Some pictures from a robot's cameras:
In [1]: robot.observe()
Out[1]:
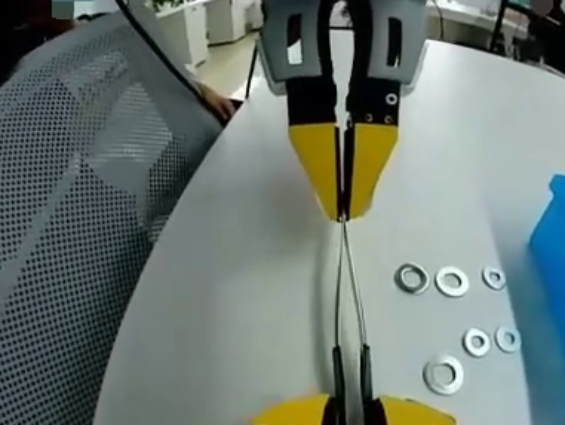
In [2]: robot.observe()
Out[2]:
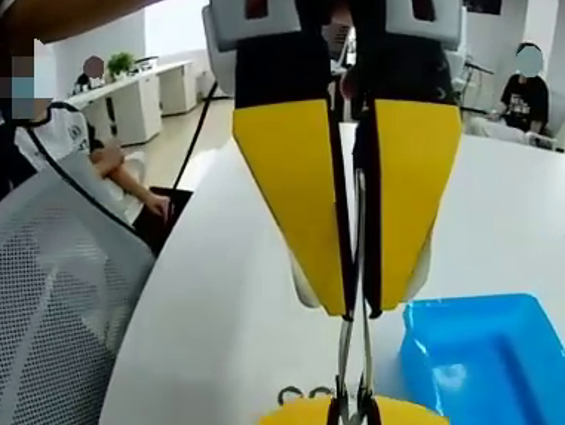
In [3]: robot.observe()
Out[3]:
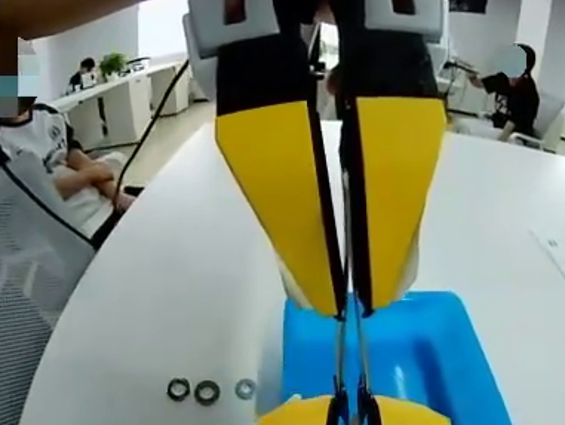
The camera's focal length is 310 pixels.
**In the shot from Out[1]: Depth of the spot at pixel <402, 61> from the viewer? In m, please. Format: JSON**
{"value_m": 0.125}

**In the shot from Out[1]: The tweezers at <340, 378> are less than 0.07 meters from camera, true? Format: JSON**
{"value": false}

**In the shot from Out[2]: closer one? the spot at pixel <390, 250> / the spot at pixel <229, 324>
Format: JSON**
{"value": "spot at pixel <390, 250>"}

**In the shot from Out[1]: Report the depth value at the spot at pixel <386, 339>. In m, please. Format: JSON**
{"value_m": 0.132}

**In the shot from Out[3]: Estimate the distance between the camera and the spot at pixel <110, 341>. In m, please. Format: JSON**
{"value_m": 0.231}

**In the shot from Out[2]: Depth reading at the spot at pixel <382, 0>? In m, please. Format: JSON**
{"value_m": 0.072}

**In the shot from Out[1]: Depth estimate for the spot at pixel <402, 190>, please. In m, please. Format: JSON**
{"value_m": 0.208}

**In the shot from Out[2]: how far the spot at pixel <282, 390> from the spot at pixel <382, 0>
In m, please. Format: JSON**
{"value_m": 0.234}

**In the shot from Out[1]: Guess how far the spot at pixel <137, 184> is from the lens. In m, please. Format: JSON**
{"value_m": 0.220}

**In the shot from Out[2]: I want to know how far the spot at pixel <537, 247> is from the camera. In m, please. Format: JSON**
{"value_m": 0.316}

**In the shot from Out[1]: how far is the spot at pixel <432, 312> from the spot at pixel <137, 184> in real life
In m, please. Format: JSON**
{"value_m": 0.216}

